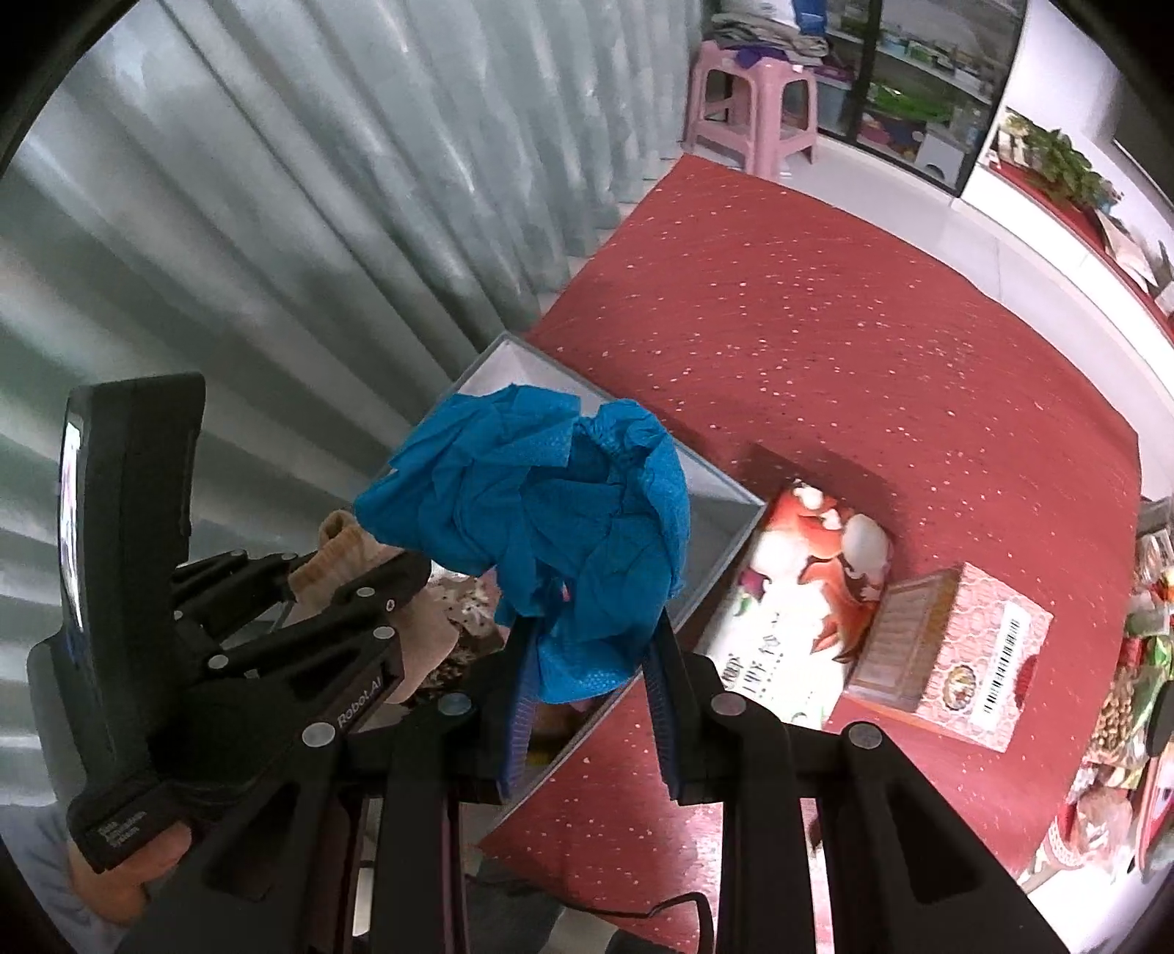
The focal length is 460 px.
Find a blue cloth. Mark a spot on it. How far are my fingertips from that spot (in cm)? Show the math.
Where the fingertips would meet: at (594, 625), depth ≈ 12.9 cm
Blue cloth: at (577, 505), depth ≈ 11.4 cm
Forward = object depth − fingertip depth = 11.4 − 12.9 = -1.5 cm
Right of the fingertips ≈ -0.5 cm
Down from the fingertips ≈ -3.5 cm
Total distance = √(forward² + right² + down²) = √((-1.5)² + (-0.5)² + (-3.5)²) = 3.8 cm
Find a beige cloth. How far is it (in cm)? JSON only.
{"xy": [348, 551], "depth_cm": 15.8}
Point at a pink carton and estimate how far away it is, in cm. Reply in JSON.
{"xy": [952, 647], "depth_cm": 15.0}
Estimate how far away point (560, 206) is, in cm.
88.3
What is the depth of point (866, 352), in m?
0.349
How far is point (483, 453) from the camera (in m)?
0.111
